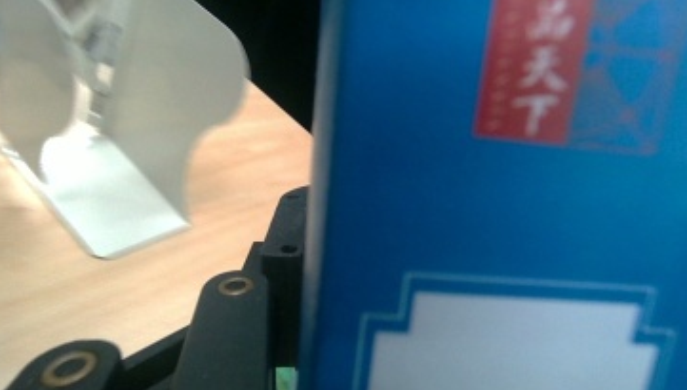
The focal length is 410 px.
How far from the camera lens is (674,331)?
0.051 meters

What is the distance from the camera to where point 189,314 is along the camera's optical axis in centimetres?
31.0

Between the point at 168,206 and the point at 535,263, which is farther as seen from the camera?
the point at 168,206

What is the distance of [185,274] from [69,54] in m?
0.178

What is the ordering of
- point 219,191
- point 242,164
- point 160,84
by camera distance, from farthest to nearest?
1. point 242,164
2. point 219,191
3. point 160,84

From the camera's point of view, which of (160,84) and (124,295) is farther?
(160,84)

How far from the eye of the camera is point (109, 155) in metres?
0.382

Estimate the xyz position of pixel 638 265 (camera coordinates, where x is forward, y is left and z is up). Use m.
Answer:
(0.050, -0.035, -0.008)

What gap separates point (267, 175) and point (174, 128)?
0.515ft

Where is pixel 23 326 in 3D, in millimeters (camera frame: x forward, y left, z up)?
(248, 196, -80)

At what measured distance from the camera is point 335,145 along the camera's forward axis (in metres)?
0.047

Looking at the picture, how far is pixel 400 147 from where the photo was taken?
4.7 centimetres

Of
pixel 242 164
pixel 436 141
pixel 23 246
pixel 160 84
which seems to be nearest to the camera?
pixel 436 141

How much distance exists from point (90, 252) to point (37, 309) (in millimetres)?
55

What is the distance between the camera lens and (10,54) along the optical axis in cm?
27.7

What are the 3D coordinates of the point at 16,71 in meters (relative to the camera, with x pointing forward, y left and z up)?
(0.279, 0.226, 0.085)

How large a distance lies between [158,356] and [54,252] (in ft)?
0.923

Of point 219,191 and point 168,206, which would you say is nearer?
point 168,206

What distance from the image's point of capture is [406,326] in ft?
0.172

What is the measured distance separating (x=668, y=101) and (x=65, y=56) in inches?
11.58

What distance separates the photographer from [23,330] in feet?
0.807

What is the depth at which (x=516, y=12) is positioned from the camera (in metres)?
0.043
